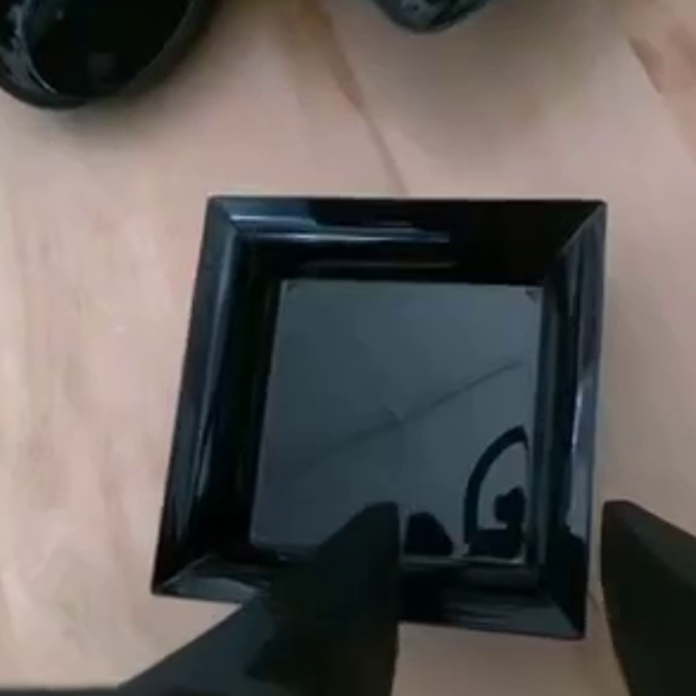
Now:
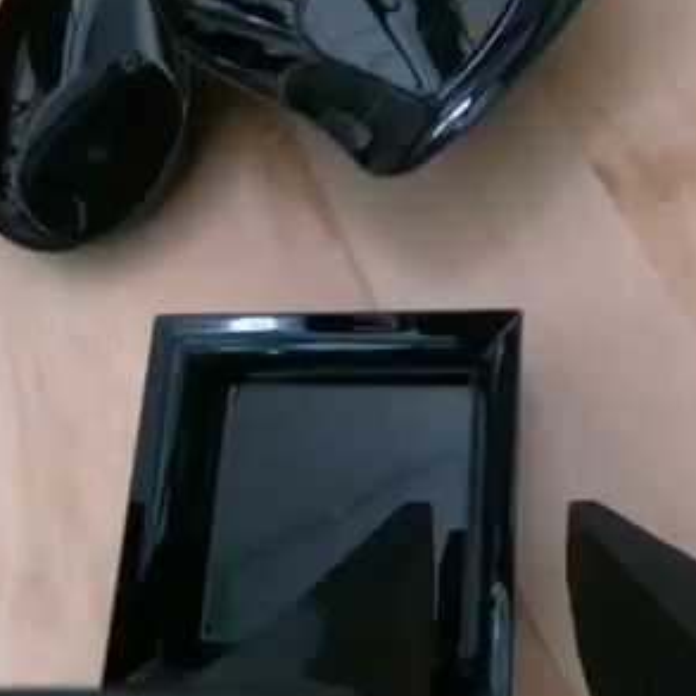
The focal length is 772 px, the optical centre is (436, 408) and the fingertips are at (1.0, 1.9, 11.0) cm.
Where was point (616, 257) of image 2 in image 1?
[652, 139]
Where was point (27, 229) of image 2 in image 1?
[32, 85]
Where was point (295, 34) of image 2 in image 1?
out of view
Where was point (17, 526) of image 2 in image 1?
[19, 393]
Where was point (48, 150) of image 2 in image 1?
[57, 2]
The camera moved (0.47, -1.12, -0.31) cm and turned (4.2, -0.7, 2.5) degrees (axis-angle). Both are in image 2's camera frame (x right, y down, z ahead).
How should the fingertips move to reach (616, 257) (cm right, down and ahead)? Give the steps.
Match in image 1: (652, 139)
Lens distortion: small
Corrected for the turn = (652, 139) rotated by (-4.2, 0.7, -2.5) degrees = (647, 191)
Disparity in y = 191 - 257 = -66 px
Pixels from centre = 191 - 408 = -217 px
Depth = (focal length * move down - pixels from centre * move ahead) / disparity = (772 * (-1.12) - (-217) * (-0.31)) / (-66) = (-864.64 - 67.27) / (-66) = -931.91 / (-66) = 14.1 cm
Right of the camera = (x - centre x) * depth / focal length = (616 - 436) * 14.1 / 772 = 3.3 cm
Down from the camera = (y - centre y) * depth / focal length = (257 - 408) * 14.1 / 772 = -2.8 cm
Offset = (right, down, depth) - fingertips = (3.3, -2.8, 14.1) - (1.0, 1.9, 11.0) = (2.3, -4.7, 3.1) cm
Between the fingers? no
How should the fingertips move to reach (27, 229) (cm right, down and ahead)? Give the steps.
Match in image 1: (32, 85)
Lens distortion: small
Corrected for the turn = (32, 85) rotated by (-4.2, 0.7, -2.5) degrees = (42, 168)
Disparity in y = 168 - 229 = -61 px
Pixels from centre = 168 - 408 = -240 px
Depth = (focal length * move down - pixels from centre * move ahead) / disparity = (772 * (-1.12) - (-240) * (-0.31)) / (-61) = (-864.64 - 74.4) / (-61) = -939.04 / (-61) = 15.4 cm
Right of the camera = (x - centre x) * depth / focal length = (27 - 436) * 15.4 / 772 = -8.2 cm
Down from the camera = (y - centre y) * depth / focal length = (229 - 408) * 15.4 / 772 = -3.6 cm
Offset = (right, down, depth) - fingertips = (-8.2, -3.6, 15.4) - (1.0, 1.9, 11.0) = (-9.2, -5.5, 4.4) cm
Between the fingers? no
